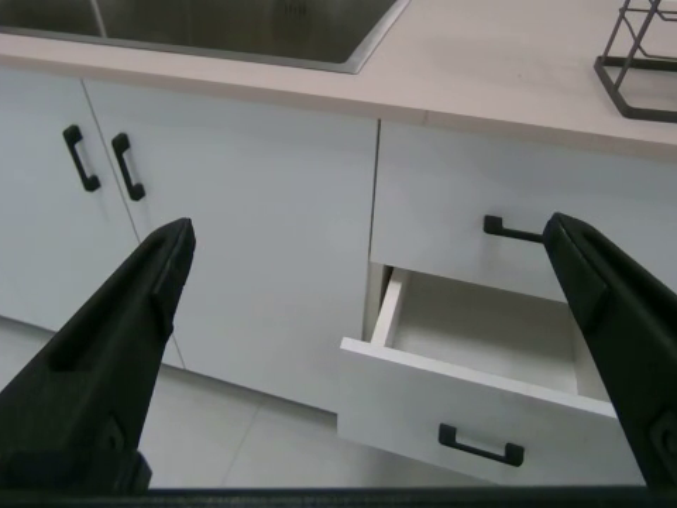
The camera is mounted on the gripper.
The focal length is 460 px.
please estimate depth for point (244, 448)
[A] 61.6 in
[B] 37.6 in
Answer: [B] 37.6 in
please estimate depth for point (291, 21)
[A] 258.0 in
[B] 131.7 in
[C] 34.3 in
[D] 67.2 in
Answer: [C] 34.3 in
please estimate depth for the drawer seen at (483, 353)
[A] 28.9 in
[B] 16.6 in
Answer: [A] 28.9 in
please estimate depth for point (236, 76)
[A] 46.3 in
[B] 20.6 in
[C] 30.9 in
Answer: [B] 20.6 in
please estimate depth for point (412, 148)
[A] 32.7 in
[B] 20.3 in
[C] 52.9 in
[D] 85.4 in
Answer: [B] 20.3 in
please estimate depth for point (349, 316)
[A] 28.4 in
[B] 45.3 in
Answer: [A] 28.4 in
